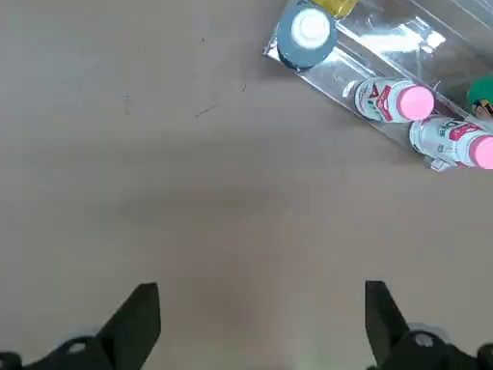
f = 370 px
From where the fingers are now, what move reaches the red-white bottle @ (459, 143)? Give all three directions. Roughly is fine. Reply in plain English.
=> Roughly 9 in to the right, 1 in up and 13 in forward.
